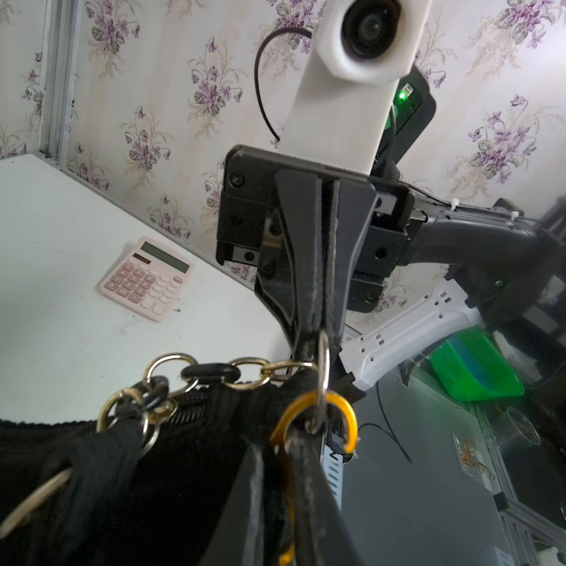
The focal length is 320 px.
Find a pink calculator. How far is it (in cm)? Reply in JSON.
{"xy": [145, 281], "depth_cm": 58.4}
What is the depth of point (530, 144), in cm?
58.7
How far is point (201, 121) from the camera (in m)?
0.699
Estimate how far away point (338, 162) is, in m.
0.154
